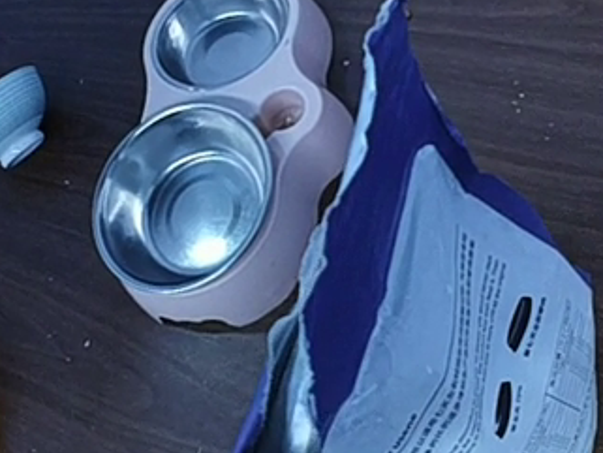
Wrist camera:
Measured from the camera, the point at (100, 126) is 55.7 centimeters away.
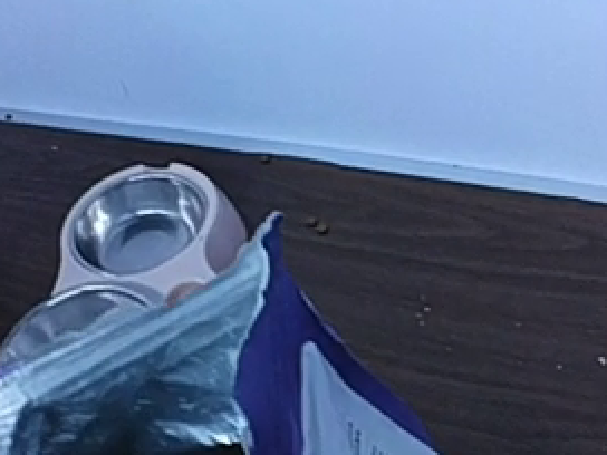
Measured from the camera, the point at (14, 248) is 68.8 centimeters away.
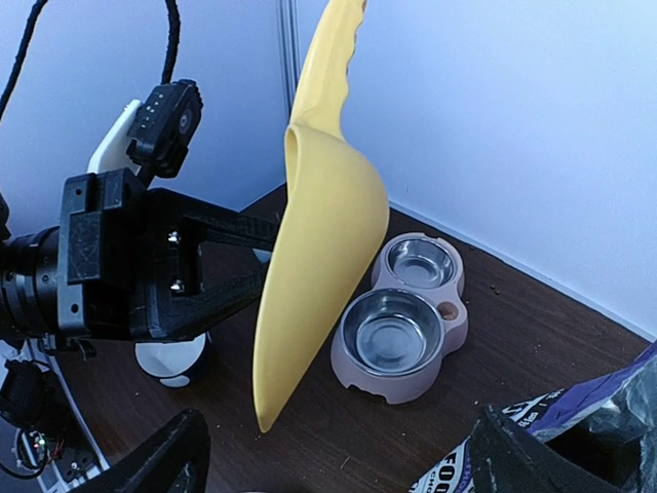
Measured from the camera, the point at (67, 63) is 36.6 centimeters away.
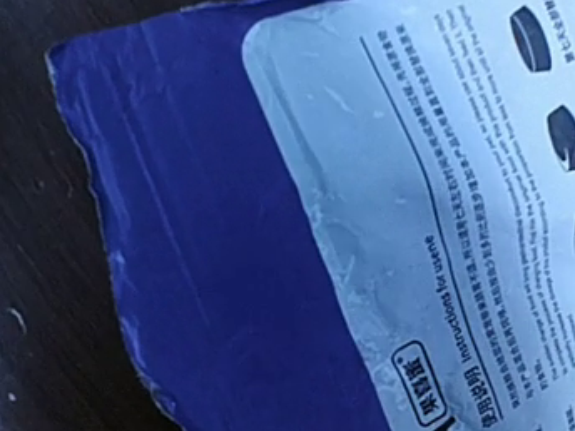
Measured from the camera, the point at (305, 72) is 13.5 centimeters away.
